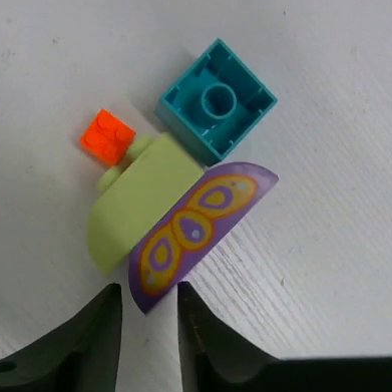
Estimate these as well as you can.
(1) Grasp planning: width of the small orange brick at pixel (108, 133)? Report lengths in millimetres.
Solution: 16 millimeters
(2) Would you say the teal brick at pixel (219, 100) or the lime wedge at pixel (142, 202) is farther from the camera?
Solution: the teal brick
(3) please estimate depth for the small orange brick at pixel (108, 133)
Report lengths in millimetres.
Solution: 148 millimeters
